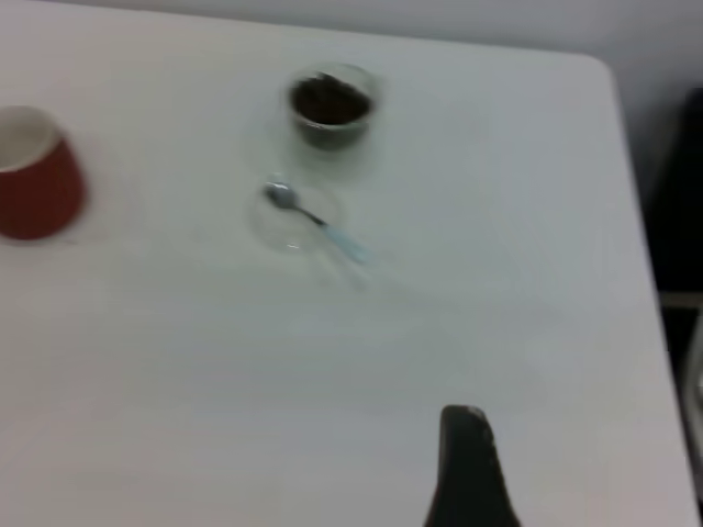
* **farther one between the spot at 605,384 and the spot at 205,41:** spot at 205,41
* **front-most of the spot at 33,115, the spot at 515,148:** spot at 33,115
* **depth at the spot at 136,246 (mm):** 582
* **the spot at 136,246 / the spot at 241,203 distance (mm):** 100
